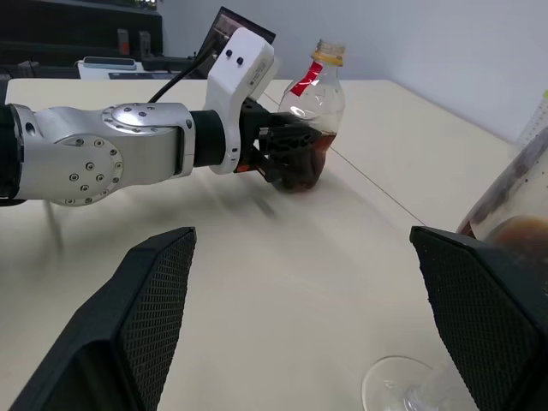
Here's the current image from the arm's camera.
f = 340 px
3D distance between the little dark drink at (300, 167) and the point at (235, 84) (m)	0.117
the little dark drink at (300, 167) depth beyond the point at (314, 371) (m)	0.134
est. distance the point at (314, 371) to the point at (339, 255) (m)	0.114
the point at (376, 397) range from camera (m)	0.208
closer to viewer the point at (339, 255) vs the point at (20, 369)	point at (20, 369)
the point at (235, 84) range from camera (m)	0.267
